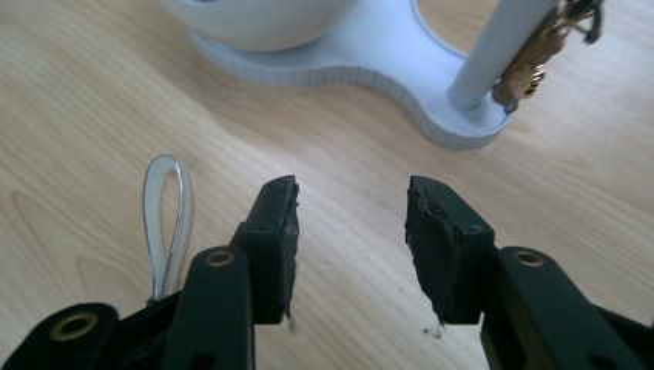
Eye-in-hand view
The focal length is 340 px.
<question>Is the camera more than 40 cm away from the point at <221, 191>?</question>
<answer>No.</answer>
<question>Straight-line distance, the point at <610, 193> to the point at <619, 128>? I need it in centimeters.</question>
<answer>Approximately 4.6 cm.</answer>
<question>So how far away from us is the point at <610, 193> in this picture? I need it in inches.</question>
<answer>Close to 7.5 in.</answer>
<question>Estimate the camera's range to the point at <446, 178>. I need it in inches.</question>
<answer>7.6 in or so.</answer>
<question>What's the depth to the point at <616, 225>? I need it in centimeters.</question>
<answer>Looks like 18.3 cm.</answer>
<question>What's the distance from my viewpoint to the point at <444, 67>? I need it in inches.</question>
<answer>Roughly 8.1 in.</answer>
